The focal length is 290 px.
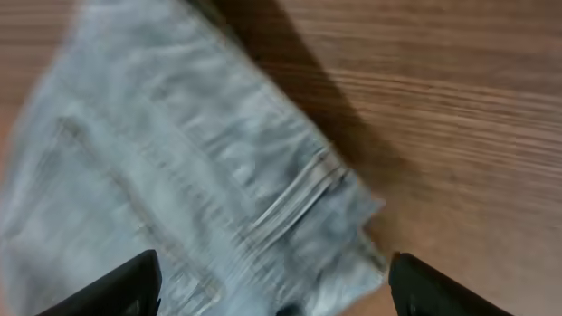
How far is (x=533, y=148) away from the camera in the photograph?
0.11m

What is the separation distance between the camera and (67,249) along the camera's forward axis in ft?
0.65

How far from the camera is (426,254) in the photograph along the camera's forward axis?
137mm

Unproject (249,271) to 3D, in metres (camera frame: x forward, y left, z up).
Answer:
(0.138, 0.015, -0.053)

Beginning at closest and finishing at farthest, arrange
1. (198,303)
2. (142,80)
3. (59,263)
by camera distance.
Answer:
(142,80), (198,303), (59,263)

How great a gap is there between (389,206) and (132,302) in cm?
11.0

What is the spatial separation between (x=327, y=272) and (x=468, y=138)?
8.2cm

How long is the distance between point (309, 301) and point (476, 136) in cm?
10.2

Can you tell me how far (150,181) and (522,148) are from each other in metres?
0.17

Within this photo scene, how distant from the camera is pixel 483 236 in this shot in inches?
4.97

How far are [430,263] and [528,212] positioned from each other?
4.5 centimetres

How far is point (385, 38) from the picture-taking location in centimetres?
12.2

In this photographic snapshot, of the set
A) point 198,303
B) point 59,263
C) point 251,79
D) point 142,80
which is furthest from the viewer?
point 59,263

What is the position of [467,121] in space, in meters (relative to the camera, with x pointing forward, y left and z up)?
(0.118, -0.076, 0.015)

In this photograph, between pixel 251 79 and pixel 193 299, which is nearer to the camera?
pixel 251 79

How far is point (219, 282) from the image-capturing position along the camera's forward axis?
0.15 metres

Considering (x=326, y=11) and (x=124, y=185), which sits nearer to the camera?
(x=326, y=11)

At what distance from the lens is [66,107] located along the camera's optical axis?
0.16 meters

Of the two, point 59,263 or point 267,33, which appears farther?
point 59,263

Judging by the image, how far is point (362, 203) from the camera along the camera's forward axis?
0.378 ft

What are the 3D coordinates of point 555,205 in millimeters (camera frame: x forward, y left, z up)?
(114, -108, -18)

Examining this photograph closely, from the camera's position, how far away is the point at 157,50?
5.05 inches

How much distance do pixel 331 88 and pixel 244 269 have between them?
94mm
